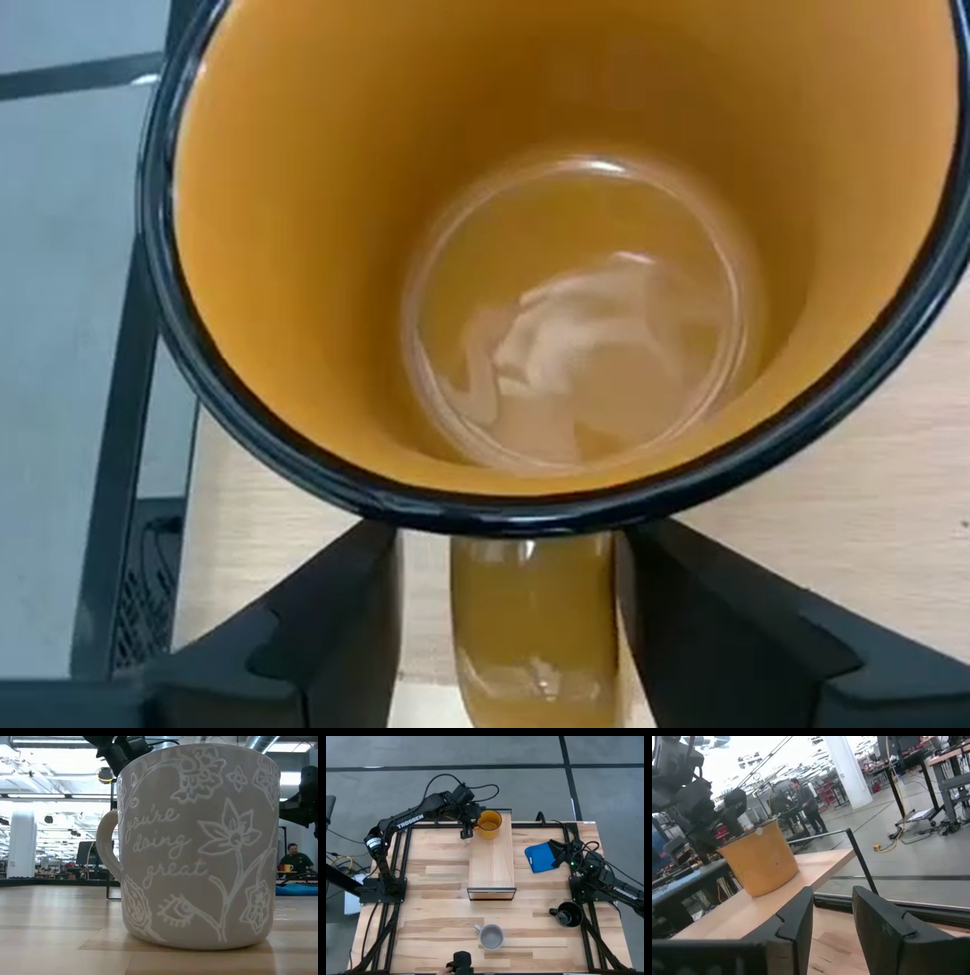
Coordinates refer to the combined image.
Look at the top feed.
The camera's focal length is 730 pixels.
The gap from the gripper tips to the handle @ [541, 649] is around 17 mm.
